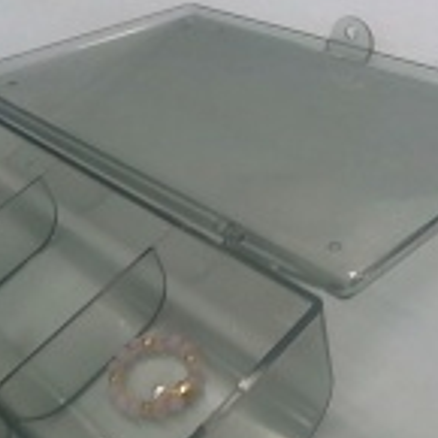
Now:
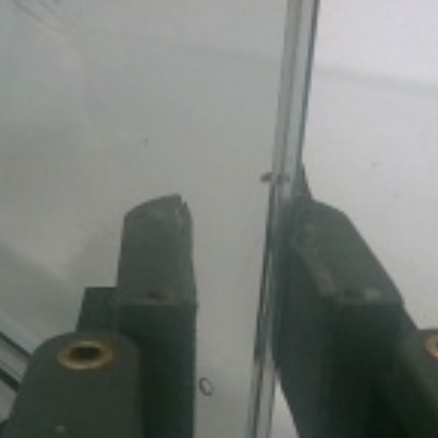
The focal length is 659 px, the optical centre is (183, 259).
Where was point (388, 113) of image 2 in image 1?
out of view
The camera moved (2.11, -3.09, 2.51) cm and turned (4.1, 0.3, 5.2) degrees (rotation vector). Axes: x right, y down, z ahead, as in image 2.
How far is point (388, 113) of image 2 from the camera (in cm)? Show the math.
Same point in image 1: out of view, so can't triangulate
Depth by eye ≈ 24.0 cm
